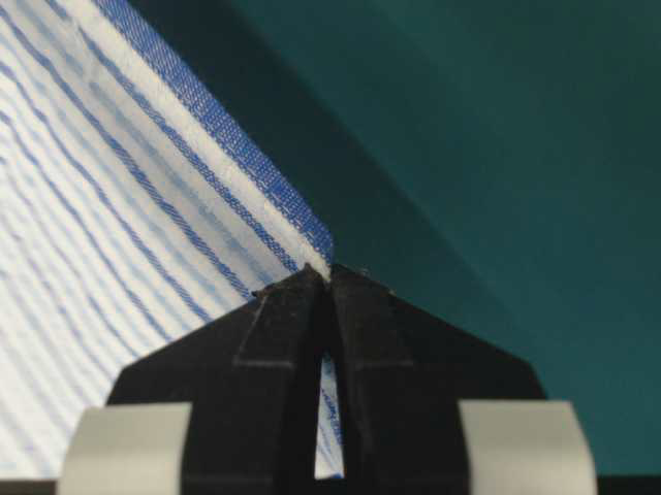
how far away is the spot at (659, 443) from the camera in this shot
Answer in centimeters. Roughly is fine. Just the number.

22

